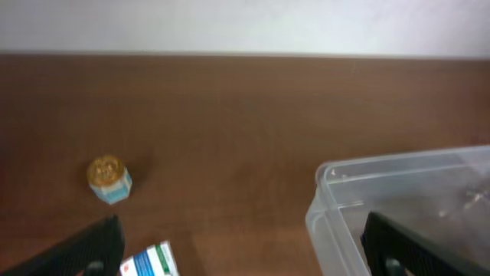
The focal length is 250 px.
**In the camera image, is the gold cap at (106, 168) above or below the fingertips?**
above

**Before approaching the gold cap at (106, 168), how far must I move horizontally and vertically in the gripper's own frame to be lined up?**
left: 16 centimeters, down: 9 centimeters

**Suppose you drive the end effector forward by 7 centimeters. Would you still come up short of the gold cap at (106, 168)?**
yes

